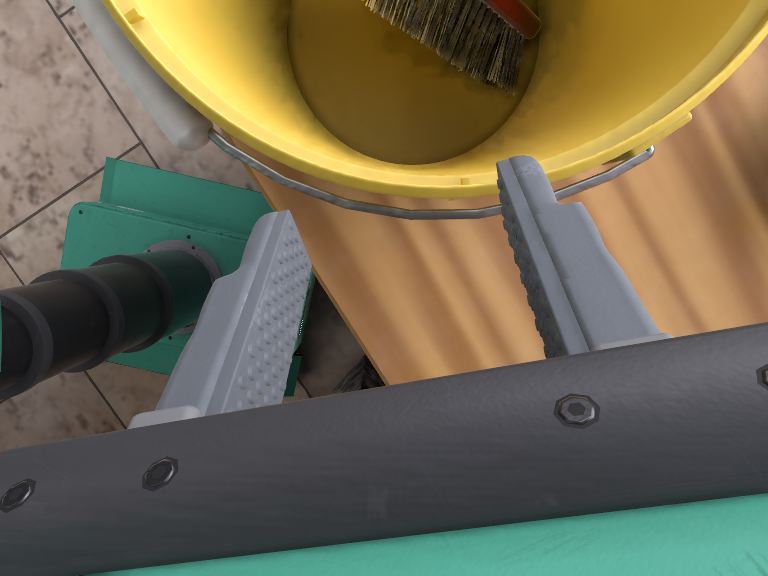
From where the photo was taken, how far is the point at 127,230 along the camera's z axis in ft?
3.60

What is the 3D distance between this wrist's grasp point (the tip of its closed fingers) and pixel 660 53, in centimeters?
17.0

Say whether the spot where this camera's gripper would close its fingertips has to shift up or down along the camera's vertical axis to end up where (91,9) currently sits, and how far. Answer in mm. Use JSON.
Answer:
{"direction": "up", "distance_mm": 84}

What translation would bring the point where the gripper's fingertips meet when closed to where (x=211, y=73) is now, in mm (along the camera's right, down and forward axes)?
(-76, -69, 71)

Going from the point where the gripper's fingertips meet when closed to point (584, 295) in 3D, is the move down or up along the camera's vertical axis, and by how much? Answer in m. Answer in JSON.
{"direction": "down", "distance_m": 0.022}

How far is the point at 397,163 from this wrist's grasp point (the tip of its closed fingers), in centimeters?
30.4

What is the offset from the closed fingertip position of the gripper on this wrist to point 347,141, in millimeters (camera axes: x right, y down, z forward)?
(-34, -101, 290)

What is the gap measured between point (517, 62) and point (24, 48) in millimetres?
1361

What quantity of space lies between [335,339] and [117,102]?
785mm

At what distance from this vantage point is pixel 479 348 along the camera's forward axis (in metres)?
0.47

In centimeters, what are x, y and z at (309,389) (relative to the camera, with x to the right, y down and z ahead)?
(-19.3, 26.2, 138.0)

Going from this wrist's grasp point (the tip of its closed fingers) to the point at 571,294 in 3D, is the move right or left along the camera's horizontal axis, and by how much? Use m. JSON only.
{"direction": "right", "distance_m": 0.028}

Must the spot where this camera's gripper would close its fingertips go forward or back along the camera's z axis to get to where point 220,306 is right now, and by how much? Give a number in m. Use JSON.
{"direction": "back", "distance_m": 0.034}

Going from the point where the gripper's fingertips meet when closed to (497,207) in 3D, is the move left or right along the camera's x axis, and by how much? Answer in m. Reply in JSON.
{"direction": "right", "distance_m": 0.041}

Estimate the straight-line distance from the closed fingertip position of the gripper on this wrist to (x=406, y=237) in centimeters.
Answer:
30.5

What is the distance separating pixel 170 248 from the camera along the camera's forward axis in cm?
108.0

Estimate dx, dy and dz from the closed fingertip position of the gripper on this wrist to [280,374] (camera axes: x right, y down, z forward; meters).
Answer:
(-0.027, 0.040, -0.031)

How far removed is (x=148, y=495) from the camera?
64 millimetres

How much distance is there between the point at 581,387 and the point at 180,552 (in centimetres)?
4.7

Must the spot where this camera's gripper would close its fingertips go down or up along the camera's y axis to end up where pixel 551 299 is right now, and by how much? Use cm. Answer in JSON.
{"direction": "down", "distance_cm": 2.2}
